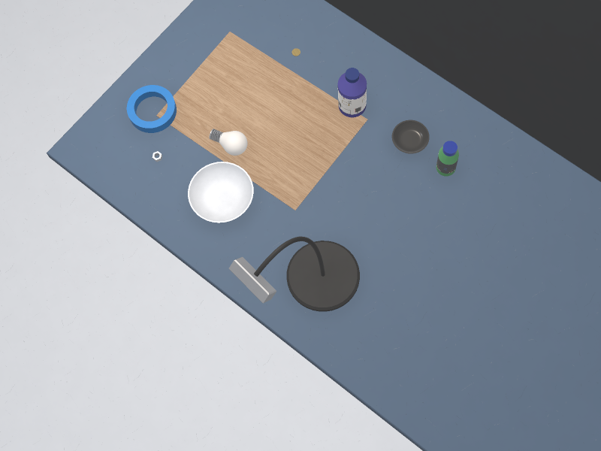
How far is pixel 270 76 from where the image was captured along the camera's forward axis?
7.356 ft

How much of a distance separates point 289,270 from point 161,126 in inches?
17.72

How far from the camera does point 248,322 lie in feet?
9.18

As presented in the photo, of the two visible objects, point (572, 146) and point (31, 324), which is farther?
point (31, 324)

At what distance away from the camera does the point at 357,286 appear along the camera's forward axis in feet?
6.69

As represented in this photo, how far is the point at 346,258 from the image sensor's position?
2.06 m

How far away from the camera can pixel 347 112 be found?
85.63 inches

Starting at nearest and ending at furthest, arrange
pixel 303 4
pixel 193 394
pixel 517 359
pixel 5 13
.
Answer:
pixel 517 359
pixel 303 4
pixel 193 394
pixel 5 13

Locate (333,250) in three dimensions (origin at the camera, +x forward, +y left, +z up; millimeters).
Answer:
(2066, -71, -53)

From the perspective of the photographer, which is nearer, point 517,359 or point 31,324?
point 517,359

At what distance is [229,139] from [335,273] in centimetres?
37.9

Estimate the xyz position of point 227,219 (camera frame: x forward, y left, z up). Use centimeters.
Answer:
(210.2, 15.8, 1.4)

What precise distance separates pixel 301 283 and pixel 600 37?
801 millimetres

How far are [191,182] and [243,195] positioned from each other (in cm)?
11.5

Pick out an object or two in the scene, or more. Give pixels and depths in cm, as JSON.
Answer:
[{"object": "bottle", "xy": [448, 158], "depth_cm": 205.9}]

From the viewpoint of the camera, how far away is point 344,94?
2104 mm

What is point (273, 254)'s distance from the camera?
5.577 feet

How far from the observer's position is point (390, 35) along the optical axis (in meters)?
2.61
